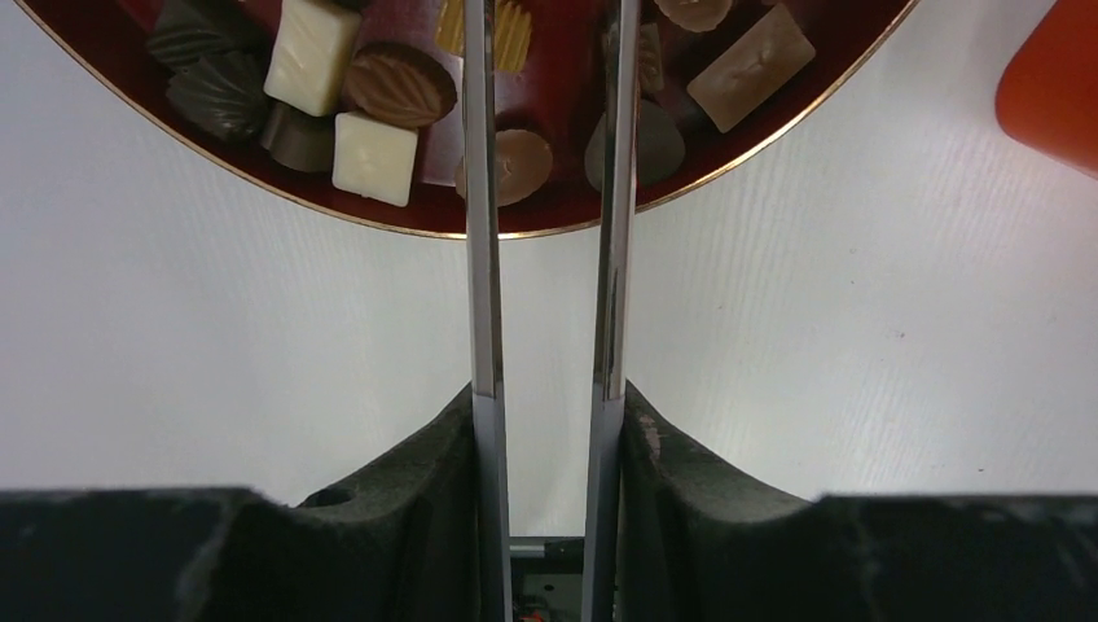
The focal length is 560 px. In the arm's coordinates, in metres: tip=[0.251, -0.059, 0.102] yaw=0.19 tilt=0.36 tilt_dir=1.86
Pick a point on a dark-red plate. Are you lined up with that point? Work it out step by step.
Dark-red plate: at (547, 96)
Going straight down, the gripper lands at: (560, 244)
Gap right in the image ≈ -0.004 m
Gap up in the image ≈ 0.059 m
Image right, in the arm's axes = (cos(yaw), sin(yaw)) = (cos(0.19), sin(0.19)) = (0.982, 0.189)
Image up, in the arm's axes = (-sin(yaw), cos(yaw)) = (-0.189, 0.982)
Move = gap right · image right + gap up · image up = -0.004 · (0.982, 0.189) + 0.059 · (-0.189, 0.982) = (-0.015, 0.057) m
Target = tip + move = (0.251, -0.059) + (-0.015, 0.057) = (0.236, -0.002) m
Distance to move = √((-0.015)² + 0.057²) = 0.059 m
Lined up (within 0.02 m)? 0.059 ≥ 0.02, so no
